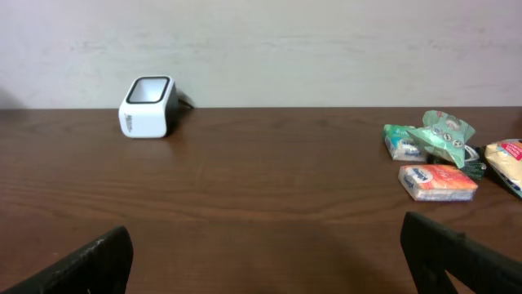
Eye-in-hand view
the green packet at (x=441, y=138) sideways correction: 9.9 inches to the right
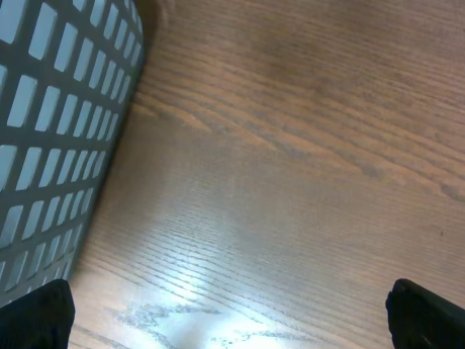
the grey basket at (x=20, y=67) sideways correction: 3.9 inches to the left
